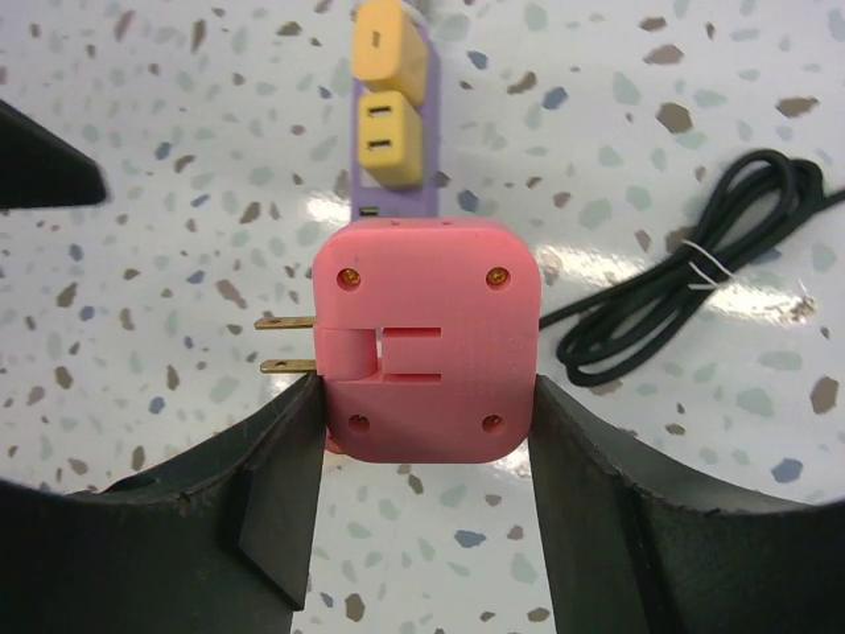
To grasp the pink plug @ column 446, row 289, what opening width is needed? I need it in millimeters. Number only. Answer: 56
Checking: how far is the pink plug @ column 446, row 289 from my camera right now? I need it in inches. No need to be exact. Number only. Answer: 5
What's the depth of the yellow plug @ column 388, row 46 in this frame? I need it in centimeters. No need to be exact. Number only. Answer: 27
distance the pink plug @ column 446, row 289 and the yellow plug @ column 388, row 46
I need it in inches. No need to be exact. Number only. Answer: 8
